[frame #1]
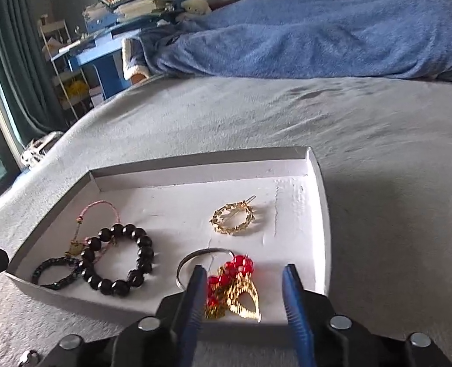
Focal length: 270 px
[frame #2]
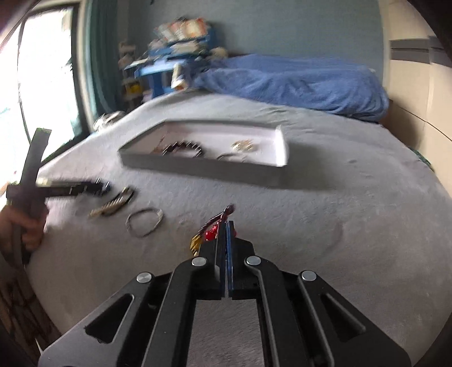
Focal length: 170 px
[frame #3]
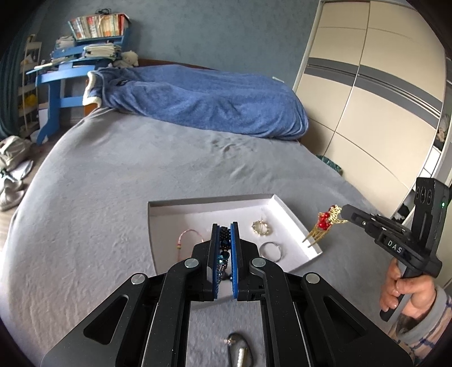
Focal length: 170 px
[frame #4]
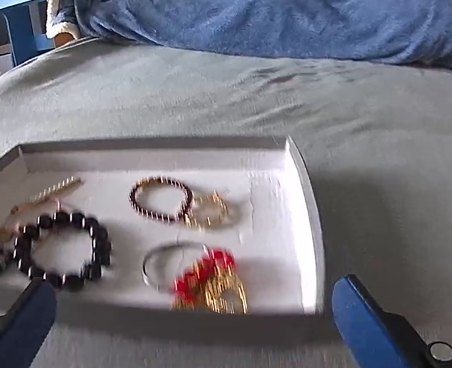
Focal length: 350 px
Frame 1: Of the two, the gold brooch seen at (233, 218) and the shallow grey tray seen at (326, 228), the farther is the gold brooch.
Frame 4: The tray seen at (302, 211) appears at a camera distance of 24.3 cm.
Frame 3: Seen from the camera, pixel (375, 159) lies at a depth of 98.9 cm.
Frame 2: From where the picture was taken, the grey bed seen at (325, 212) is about 20.0 cm away.
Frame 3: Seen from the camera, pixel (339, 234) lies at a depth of 40.7 cm.
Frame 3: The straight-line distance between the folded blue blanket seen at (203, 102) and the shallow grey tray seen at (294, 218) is 78.4 cm.
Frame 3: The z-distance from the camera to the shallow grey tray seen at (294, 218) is 36.6 cm.
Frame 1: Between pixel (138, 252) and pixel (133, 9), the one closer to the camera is pixel (138, 252).
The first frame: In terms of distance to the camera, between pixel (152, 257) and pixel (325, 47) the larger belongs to pixel (325, 47).
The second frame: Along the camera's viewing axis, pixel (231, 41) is 136.1 cm out.
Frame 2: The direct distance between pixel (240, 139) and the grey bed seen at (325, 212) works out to 24.9 cm.
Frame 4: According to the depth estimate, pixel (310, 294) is 18.5 cm from the camera.
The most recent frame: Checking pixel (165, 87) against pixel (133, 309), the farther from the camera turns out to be pixel (165, 87).
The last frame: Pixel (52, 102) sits 55.3 cm from the camera.
